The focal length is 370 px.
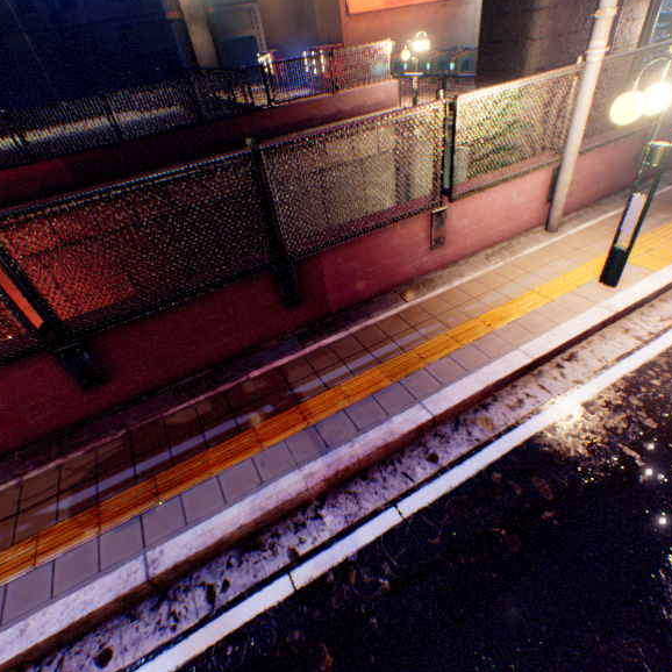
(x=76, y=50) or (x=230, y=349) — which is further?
(x=76, y=50)

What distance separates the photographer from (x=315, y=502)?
3312 mm

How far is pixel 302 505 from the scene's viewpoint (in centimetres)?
330

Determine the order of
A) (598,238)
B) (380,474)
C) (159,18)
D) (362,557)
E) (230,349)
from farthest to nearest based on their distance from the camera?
(159,18) > (598,238) > (230,349) > (380,474) > (362,557)

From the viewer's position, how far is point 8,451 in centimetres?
399

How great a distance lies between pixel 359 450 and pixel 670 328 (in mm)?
4083

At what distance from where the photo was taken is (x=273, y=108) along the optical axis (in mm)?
13471

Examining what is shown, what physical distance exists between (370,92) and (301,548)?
16.1m

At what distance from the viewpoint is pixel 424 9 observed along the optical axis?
21655mm

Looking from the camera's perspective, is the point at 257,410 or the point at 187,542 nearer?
the point at 187,542

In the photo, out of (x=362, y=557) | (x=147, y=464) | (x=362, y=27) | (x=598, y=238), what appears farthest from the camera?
(x=362, y=27)

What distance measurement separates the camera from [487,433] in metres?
3.62

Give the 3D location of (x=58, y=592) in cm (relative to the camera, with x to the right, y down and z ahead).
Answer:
(-214, 199, 285)

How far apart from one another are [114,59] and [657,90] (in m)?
44.8

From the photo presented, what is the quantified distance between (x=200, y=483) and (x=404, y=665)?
2.16 metres

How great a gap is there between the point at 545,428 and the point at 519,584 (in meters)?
1.51

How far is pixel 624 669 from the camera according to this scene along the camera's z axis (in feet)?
7.22

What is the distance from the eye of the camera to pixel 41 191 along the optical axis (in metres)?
11.5

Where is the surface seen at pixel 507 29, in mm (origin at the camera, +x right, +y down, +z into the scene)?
(2984, -5291, 6589)

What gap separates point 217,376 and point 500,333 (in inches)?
135

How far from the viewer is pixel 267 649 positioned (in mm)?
2546

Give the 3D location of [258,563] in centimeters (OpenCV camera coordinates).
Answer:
(-63, 187, 299)

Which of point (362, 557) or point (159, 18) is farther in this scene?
point (159, 18)
